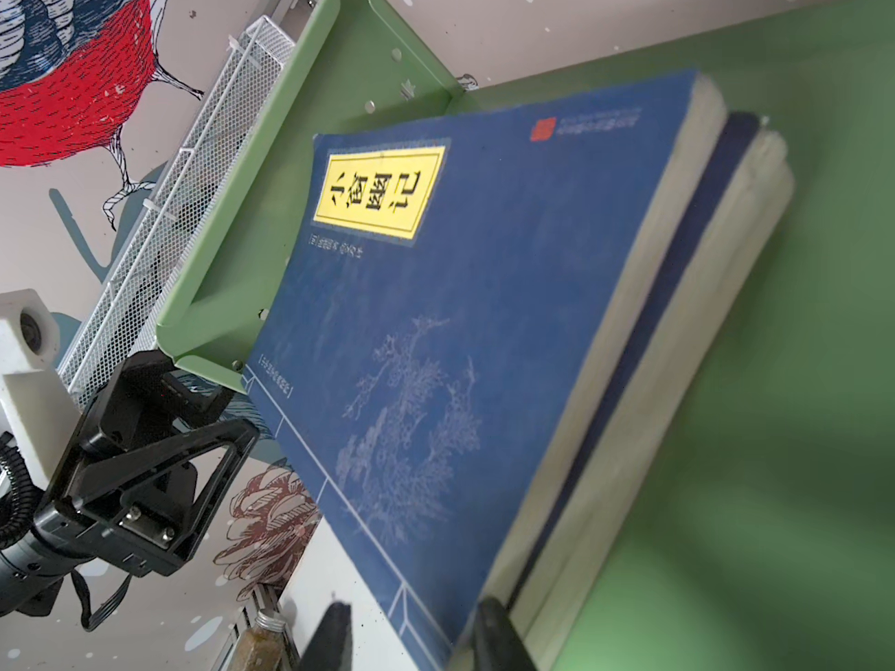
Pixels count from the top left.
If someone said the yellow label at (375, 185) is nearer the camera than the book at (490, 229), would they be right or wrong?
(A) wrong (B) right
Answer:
(A)
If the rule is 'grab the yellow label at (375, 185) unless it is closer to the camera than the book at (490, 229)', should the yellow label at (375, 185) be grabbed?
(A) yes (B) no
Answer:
(A)
